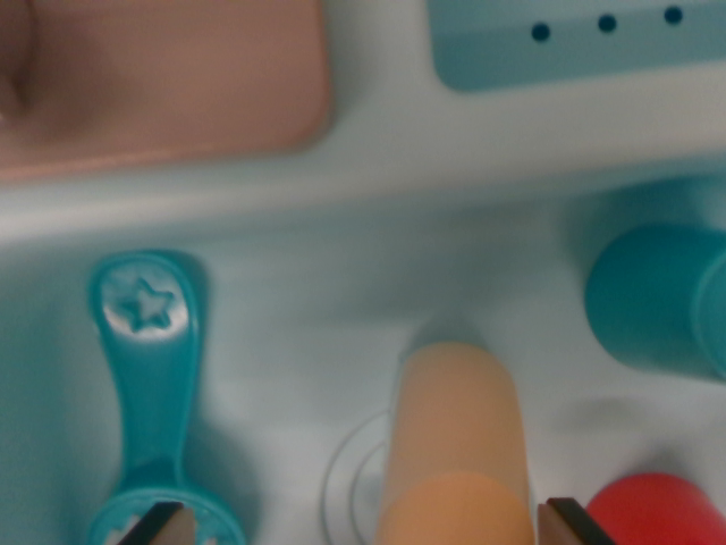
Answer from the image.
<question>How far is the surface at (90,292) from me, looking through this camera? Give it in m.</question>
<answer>0.184 m from the camera.</answer>
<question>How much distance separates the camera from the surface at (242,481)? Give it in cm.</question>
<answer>Close to 19.3 cm.</answer>
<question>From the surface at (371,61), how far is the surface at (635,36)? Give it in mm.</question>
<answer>I'd say 78 mm.</answer>
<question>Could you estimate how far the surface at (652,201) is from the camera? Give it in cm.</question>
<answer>18.8 cm or so.</answer>
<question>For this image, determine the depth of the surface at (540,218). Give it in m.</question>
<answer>Approximately 0.188 m.</answer>
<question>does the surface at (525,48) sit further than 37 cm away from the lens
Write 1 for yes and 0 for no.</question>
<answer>0</answer>
